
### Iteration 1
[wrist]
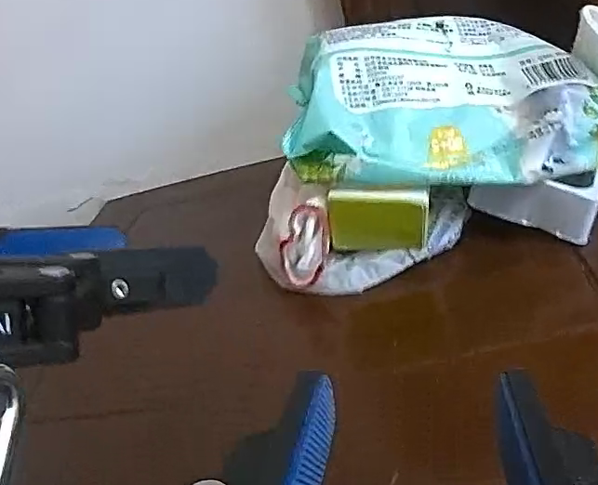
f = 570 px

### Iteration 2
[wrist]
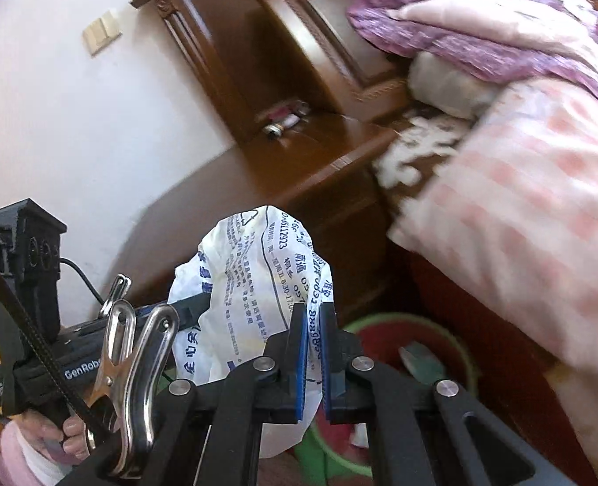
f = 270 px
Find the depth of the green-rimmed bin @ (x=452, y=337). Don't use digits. Thirty-two centimetres.
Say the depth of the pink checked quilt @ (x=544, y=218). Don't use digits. Eleven centimetres.
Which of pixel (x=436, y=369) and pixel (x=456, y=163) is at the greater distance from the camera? Pixel (x=436, y=369).
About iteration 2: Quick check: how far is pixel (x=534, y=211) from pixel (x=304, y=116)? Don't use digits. Forty-two centimetres.
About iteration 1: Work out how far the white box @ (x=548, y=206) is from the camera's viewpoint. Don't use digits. Twenty-nine centimetres.
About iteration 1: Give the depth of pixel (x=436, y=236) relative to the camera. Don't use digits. Thirty-one centimetres.
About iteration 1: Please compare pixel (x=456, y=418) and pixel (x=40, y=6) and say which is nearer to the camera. Pixel (x=456, y=418).
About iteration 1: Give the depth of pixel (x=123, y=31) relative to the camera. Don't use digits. Fifty centimetres.
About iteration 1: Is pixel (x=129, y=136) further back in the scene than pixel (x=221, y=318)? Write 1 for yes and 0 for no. 1
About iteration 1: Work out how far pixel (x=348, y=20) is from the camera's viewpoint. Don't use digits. Forty-six centimetres.
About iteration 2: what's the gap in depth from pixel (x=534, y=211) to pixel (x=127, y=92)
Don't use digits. Thirty-three centimetres.
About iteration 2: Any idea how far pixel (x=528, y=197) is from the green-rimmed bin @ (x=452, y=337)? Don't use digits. Twenty-seven centimetres.
